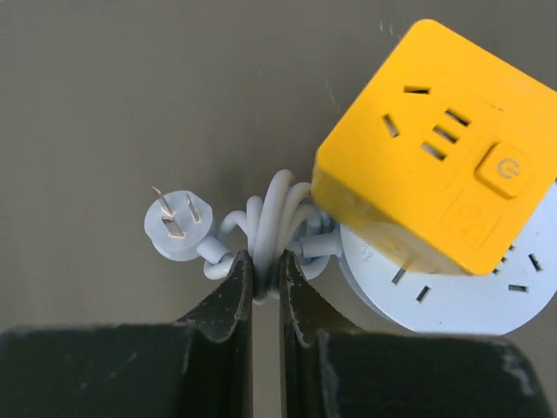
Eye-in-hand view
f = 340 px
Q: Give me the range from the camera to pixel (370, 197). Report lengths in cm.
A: roughly 10.1 cm
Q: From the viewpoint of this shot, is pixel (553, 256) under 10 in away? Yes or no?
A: yes
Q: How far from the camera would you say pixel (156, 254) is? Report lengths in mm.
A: roughly 237 mm
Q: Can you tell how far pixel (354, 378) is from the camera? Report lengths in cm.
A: roughly 3.1 cm
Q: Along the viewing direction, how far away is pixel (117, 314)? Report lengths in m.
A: roughly 0.244 m
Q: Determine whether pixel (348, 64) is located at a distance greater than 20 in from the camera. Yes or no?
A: no
